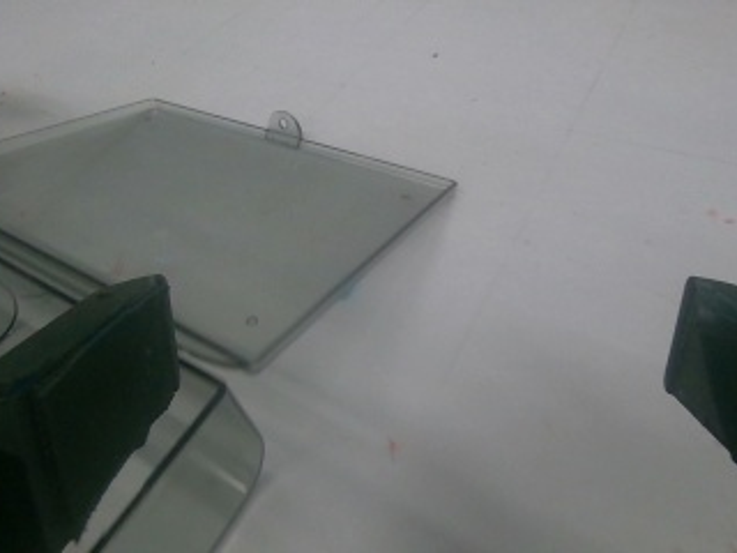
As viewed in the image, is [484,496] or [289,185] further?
[289,185]

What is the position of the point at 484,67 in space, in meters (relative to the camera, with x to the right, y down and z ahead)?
(0.062, -0.111, 0.264)

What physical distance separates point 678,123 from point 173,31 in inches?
12.24

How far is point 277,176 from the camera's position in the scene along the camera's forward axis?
0.743ft

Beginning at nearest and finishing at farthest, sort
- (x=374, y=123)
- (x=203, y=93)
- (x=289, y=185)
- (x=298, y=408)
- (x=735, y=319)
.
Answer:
(x=735, y=319)
(x=298, y=408)
(x=289, y=185)
(x=374, y=123)
(x=203, y=93)

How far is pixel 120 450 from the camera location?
6.9 centimetres

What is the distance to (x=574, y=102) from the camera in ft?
0.77

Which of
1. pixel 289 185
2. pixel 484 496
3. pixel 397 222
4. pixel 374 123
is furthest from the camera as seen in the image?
pixel 374 123

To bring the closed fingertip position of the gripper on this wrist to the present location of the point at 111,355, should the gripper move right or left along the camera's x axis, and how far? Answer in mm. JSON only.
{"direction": "left", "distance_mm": 47}

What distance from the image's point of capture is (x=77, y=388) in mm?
63

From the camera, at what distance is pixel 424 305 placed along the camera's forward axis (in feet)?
0.57

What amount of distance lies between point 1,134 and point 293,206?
0.19 metres

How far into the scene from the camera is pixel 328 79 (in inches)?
10.84

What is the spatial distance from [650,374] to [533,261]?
0.05 metres

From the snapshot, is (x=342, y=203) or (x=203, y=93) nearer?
(x=342, y=203)

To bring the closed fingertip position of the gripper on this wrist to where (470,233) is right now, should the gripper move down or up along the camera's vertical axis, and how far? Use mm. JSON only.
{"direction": "up", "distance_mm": 23}

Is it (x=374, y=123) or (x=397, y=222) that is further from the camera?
(x=374, y=123)

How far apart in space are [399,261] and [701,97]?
16.7 centimetres

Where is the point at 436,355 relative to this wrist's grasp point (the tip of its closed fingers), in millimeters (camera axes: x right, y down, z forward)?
(10, 19, 48)

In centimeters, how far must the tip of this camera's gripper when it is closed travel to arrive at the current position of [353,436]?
5.5

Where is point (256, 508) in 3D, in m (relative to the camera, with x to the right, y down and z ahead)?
(-0.030, 0.063, 0.137)

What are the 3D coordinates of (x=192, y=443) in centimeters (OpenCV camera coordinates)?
(-5.3, 5.0, 15.0)

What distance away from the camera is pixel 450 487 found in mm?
134

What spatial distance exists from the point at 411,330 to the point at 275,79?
0.609ft

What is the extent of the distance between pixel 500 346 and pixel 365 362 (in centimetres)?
4.4

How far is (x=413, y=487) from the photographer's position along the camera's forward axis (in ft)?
0.44

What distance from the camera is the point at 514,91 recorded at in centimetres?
24.7
